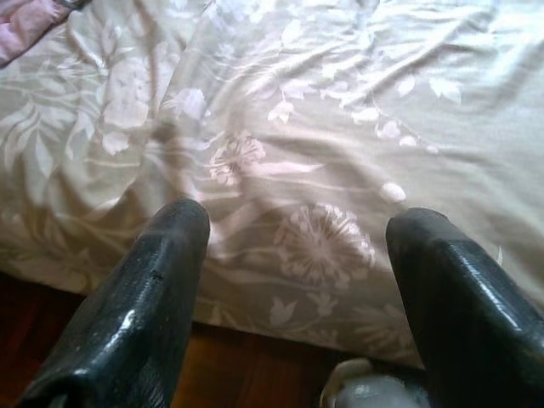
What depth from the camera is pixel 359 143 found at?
13.04 inches

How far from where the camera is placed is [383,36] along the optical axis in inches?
16.10

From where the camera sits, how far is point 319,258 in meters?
0.300

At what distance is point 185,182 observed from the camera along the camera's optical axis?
0.324 metres

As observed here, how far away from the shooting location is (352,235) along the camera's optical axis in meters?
0.295

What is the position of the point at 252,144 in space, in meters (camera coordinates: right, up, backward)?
(-0.018, 0.061, -0.339)

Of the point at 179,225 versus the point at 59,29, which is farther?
the point at 59,29

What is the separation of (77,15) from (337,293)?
0.489 metres

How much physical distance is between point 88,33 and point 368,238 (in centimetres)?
43.2

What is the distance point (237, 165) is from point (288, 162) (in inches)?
1.93

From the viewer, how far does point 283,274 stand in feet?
1.030

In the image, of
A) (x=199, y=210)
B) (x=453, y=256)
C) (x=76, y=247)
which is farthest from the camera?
(x=76, y=247)

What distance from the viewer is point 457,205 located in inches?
11.48

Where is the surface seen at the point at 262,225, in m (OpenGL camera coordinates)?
(-0.007, -0.018, -0.307)

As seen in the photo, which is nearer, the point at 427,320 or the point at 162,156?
the point at 427,320

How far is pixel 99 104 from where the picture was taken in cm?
37.8

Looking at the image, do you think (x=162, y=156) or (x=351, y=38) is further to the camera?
(x=351, y=38)

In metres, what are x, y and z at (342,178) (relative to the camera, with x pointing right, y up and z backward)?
(0.066, 0.024, -0.314)

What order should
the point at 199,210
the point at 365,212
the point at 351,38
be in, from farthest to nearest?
the point at 351,38 > the point at 365,212 > the point at 199,210

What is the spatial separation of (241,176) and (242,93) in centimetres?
10.9

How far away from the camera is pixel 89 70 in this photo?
405 millimetres

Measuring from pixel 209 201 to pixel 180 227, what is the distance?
24.2 cm

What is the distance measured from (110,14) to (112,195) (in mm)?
287
